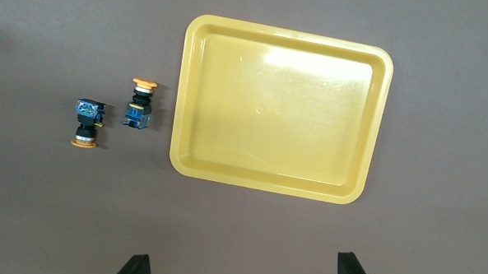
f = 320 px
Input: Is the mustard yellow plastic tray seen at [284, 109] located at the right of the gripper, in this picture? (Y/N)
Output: Y.
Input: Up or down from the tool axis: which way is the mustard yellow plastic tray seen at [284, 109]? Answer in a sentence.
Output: To aim directly at the mustard yellow plastic tray seen at [284, 109], the end effector must shift, in its own frame, up.
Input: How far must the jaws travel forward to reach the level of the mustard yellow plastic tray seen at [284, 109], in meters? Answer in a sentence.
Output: For the fingertips to be even with the mustard yellow plastic tray seen at [284, 109], the arm must advance 0.388 m.
